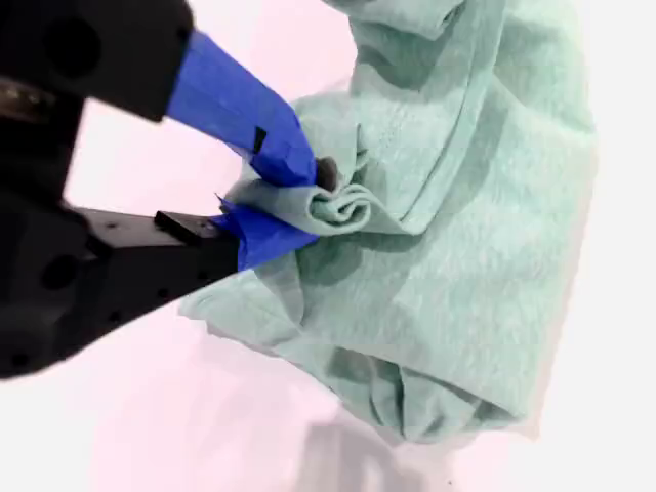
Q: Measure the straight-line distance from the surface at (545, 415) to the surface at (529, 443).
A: 0.8 centimetres.
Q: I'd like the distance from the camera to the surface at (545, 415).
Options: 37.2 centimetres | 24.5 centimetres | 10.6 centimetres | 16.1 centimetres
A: 10.6 centimetres
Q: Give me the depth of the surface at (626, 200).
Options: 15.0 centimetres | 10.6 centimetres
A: 10.6 centimetres
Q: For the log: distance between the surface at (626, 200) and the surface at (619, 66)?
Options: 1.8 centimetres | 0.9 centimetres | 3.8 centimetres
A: 3.8 centimetres
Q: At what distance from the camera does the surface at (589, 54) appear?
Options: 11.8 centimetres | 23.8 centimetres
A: 11.8 centimetres
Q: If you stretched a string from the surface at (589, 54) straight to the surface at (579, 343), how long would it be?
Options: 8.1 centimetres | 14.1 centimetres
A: 8.1 centimetres
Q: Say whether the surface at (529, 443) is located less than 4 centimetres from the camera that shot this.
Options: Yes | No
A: No
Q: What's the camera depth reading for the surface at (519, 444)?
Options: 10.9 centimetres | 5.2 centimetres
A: 10.9 centimetres
